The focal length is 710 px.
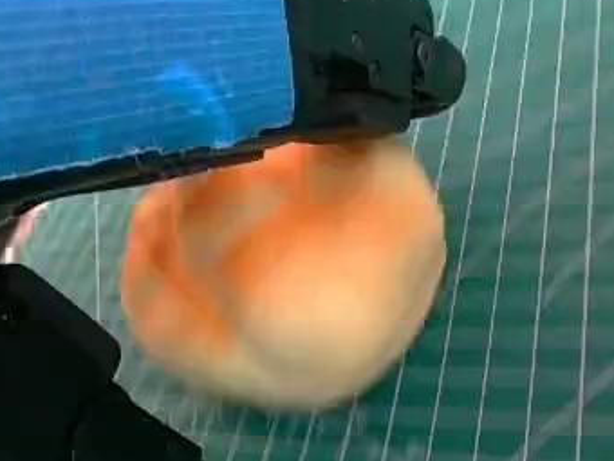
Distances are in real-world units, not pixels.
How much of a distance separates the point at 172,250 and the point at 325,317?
1.40 inches

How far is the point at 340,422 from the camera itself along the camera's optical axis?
0.521 feet

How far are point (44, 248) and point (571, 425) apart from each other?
197mm

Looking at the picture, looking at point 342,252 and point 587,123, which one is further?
point 587,123

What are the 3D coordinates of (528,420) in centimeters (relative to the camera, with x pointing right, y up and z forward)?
(4.4, -3.8, 14.1)

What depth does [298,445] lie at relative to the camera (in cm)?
16.0

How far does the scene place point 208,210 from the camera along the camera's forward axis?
140 millimetres

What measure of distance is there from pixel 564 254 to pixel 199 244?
0.273 feet

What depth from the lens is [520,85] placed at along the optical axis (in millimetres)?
206

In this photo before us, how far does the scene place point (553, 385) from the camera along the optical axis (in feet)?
0.471

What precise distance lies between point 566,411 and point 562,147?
0.074 meters

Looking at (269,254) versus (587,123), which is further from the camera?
(587,123)

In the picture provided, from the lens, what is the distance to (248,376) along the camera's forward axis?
13.7 cm

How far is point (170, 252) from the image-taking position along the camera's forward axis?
0.143m

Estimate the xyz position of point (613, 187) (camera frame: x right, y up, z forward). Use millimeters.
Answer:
(72, 10, 169)

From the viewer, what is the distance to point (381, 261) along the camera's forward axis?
13.5cm

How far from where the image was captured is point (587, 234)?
0.538ft

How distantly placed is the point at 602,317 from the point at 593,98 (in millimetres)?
68

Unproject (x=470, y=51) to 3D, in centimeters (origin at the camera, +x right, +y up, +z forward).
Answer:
(5.1, 5.6, 22.6)

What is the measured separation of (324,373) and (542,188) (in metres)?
0.080
